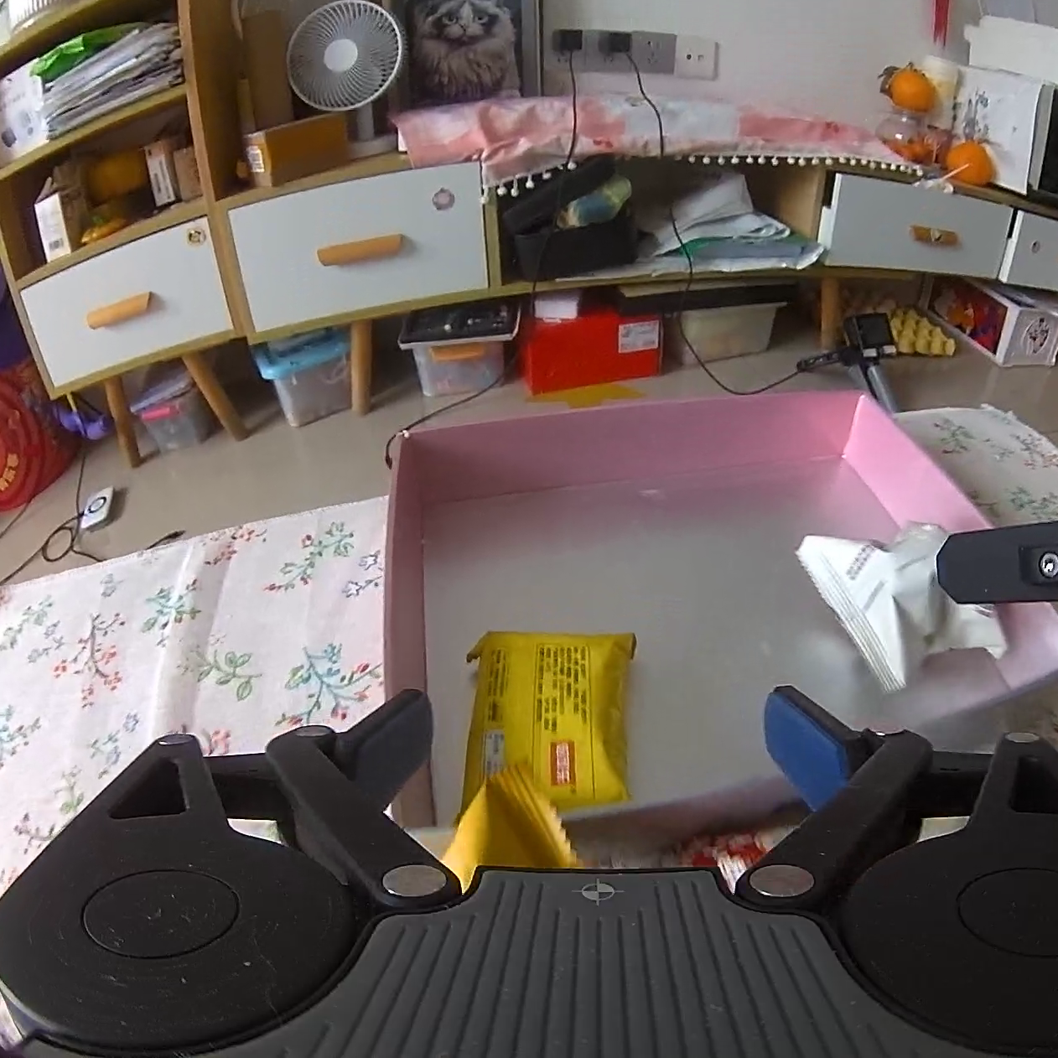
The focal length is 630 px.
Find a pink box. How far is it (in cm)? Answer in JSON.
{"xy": [661, 518], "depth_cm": 30.3}
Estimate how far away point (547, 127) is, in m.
0.735
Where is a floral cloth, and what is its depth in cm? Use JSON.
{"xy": [242, 635], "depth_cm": 25.2}
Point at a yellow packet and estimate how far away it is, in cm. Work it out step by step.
Pixel: (549, 707)
Endpoints: (472, 720), (624, 722)
Span in pixels = √((624 - 472)² + (722 - 720)²) = 152 px
Physical span ≈ 5.0 cm
Distance from the camera = focal length × physical span / span in pixels = 630 × 5.0 / 152 = 20.7 cm
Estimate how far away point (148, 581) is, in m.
0.272
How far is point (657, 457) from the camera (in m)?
0.318
